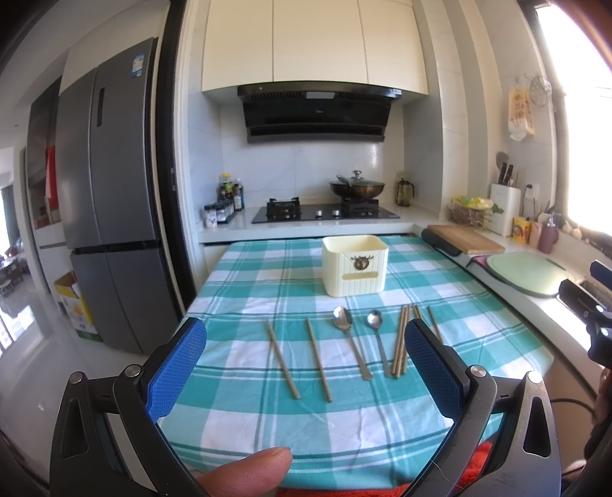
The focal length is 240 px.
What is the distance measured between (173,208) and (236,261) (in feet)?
1.279

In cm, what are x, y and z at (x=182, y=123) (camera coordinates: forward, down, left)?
(79.3, -54.6, 51.2)

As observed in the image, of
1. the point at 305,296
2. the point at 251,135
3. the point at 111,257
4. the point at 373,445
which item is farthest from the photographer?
the point at 251,135

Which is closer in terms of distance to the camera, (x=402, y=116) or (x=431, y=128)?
(x=431, y=128)

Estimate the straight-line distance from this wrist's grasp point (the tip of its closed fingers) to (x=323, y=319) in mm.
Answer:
412

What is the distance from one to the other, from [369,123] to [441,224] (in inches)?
30.13

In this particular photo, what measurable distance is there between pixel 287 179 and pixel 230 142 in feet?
1.534

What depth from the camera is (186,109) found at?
2.632 ft

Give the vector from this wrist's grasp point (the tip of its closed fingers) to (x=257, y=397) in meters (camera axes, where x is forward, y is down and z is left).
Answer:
(0.191, 0.196, 0.074)

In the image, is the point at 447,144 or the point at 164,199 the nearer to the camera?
the point at 164,199

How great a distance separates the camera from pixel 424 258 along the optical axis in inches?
31.73

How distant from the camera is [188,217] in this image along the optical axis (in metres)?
0.937

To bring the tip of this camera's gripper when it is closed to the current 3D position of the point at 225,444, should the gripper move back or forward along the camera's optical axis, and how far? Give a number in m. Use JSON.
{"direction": "forward", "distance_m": 0.101}

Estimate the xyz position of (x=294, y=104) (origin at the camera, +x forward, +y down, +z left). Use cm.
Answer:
(116.4, -85.5, 5.3)

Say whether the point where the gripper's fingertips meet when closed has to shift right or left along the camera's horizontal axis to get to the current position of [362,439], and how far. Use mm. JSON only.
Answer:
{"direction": "right", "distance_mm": 80}

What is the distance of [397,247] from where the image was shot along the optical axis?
3.059ft

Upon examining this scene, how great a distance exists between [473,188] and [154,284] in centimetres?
179.0

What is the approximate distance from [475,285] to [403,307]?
29.7 cm

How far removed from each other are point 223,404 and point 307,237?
2.726 ft

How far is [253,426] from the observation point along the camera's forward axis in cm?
26.7

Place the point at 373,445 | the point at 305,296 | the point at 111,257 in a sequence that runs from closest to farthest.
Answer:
the point at 373,445 → the point at 305,296 → the point at 111,257

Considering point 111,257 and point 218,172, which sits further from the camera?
point 218,172

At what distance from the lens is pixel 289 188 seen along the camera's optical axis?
154.2cm

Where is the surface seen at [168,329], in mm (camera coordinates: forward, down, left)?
(1133, 433, 768)

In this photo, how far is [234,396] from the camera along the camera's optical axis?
12.60 inches

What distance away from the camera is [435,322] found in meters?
0.470

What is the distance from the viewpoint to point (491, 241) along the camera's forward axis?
2.413ft
